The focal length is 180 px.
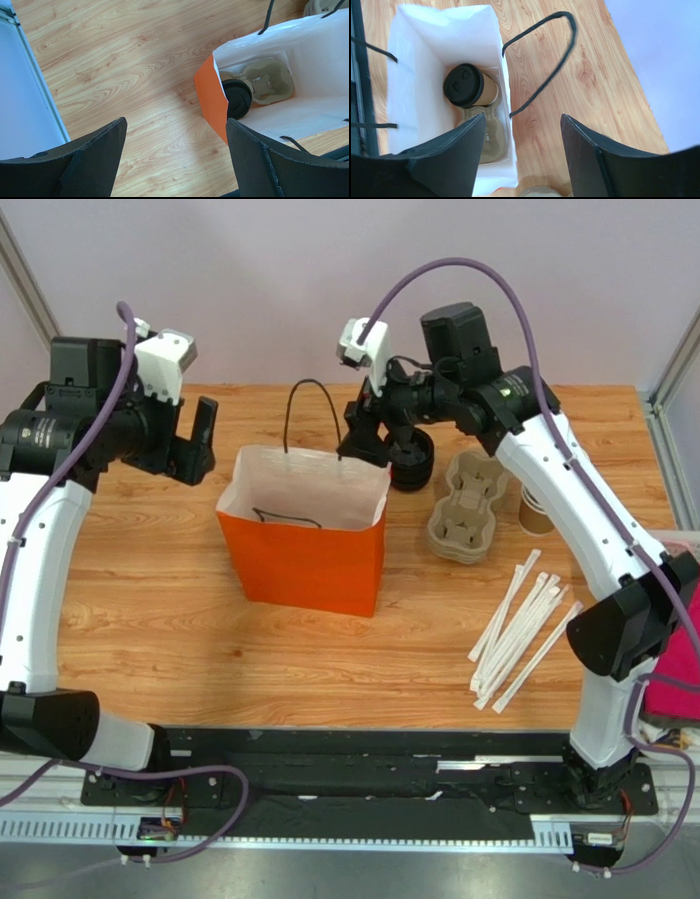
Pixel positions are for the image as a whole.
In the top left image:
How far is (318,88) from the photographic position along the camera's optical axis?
0.324m

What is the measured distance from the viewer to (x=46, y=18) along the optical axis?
0.473 m

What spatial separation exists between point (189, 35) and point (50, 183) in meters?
0.452

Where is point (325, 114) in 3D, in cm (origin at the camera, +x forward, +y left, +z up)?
(23.3, -19.7, -1.9)

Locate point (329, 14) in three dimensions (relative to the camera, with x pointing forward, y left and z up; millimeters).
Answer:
(198, -172, 96)

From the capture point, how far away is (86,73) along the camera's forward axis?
473 millimetres

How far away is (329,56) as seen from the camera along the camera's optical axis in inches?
11.11

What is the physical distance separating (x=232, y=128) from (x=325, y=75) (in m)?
0.281

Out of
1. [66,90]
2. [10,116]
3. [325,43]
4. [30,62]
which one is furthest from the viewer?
[30,62]

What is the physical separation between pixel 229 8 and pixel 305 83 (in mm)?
259

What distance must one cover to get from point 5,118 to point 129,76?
0.287 metres

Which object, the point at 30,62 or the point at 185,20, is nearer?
the point at 185,20

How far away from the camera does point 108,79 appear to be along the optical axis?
18.54 inches

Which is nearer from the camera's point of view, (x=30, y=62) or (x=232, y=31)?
(x=232, y=31)

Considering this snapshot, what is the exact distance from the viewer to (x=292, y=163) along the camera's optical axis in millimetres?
64

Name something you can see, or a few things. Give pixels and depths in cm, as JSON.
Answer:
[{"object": "carrier", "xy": [265, 80], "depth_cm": 44.4}]

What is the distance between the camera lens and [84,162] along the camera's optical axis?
3.25 inches

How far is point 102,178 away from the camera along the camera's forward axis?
0.332 feet
